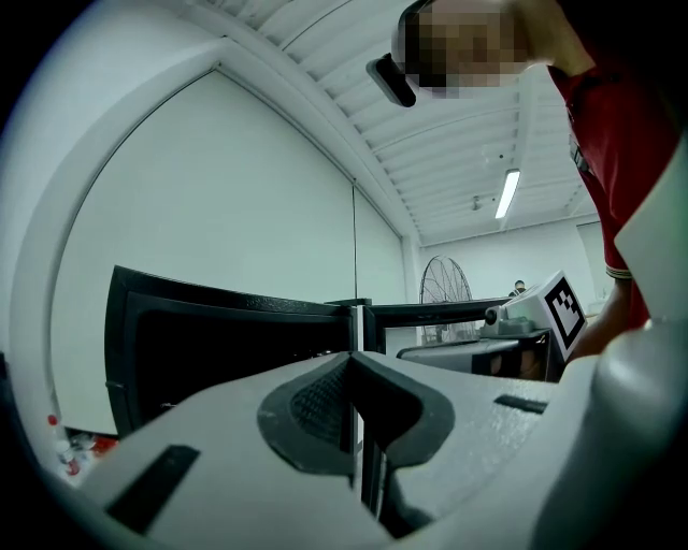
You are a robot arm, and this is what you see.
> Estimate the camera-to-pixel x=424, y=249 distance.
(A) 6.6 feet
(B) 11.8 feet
(B) 11.8 feet
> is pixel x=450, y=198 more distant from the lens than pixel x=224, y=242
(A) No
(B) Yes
(B) Yes
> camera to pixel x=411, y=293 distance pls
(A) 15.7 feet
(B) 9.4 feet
(B) 9.4 feet
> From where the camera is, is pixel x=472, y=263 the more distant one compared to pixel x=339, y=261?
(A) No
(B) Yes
(B) Yes
